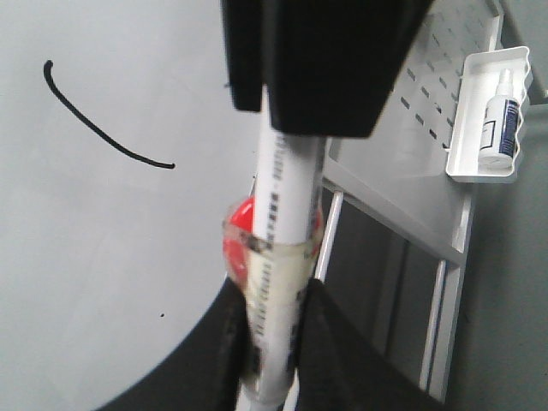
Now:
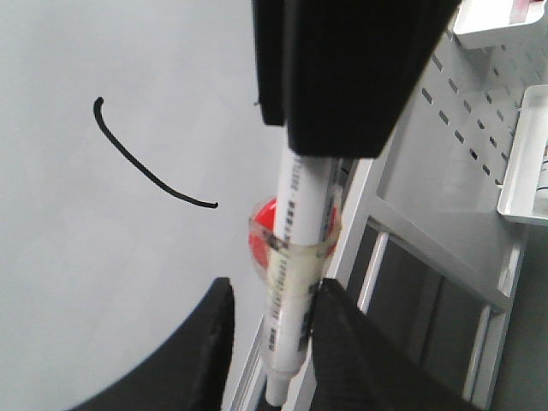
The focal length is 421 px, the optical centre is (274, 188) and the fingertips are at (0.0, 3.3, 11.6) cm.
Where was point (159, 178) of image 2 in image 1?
[112, 138]
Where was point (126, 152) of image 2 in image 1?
[79, 114]
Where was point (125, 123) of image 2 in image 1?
[83, 91]
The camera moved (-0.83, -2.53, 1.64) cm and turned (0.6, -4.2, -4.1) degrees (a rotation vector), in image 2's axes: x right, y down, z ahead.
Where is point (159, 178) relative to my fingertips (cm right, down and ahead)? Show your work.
In image 1: (112, 138)
Lens distortion: small
Corrected for the turn = (112, 138) rotated by (-0.6, 4.2, 4.1) degrees = (150, 134)
Parallax in y = 134 - 178 = -44 px
Pixels from centre = 134 - 188 = -54 px
Depth = (focal length · move down - pixels from centre · move ahead) / parallax = (421 · (-2.53) - (-54) · 1.64) / (-44) = (-1065.13 - (-88.56)) / (-44) = -976.57 / (-44) = 22.2 cm
Right of the camera = (x - centre x) · depth / focal length = (159 - 274) · 22.2 / 421 = -6.1 cm
Down from the camera = (y - centre y) · depth / focal length = (178 - 188) · 22.2 / 421 = -0.5 cm
Offset = (right, down, depth) - fingertips = (-6.1, -0.5, 22.2) - (0.0, 3.3, 11.6) = (-6.1, -3.8, 10.6) cm
Between the fingers? no
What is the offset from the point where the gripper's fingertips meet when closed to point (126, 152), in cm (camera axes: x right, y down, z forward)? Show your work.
In image 1: (79, 114)
Lens distortion: small
Corrected for the turn = (79, 114) rotated by (-0.6, 4.2, 4.1) degrees = (121, 108)
Parallax in y = 108 - 152 = -44 px
Pixels from centre = 108 - 188 = -80 px
Depth = (focal length · move down - pixels from centre · move ahead) / parallax = (421 · (-2.53) - (-80) · 1.64) / (-44) = (-1065.13 - (-131.2)) / (-44) = -933.93 / (-44) = 21.2 cm
Right of the camera = (x - centre x) · depth / focal length = (126 - 274) · 21.2 / 421 = -7.5 cm
Down from the camera = (y - centre y) · depth / focal length = (152 - 188) · 21.2 / 421 = -1.8 cm
Offset = (right, down, depth) - fingertips = (-7.5, -1.8, 21.2) - (0.0, 3.3, 11.6) = (-7.5, -5.1, 9.6) cm
Between the fingers? no
